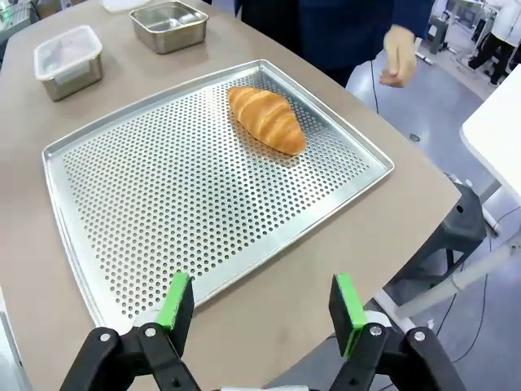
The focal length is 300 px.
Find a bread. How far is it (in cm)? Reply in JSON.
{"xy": [264, 113], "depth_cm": 36.0}
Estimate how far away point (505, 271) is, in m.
1.267
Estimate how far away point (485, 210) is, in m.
1.461
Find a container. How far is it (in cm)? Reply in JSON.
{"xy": [67, 50], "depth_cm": 48.1}
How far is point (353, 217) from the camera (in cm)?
33.7
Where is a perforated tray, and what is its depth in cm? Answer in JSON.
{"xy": [164, 189], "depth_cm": 33.4}
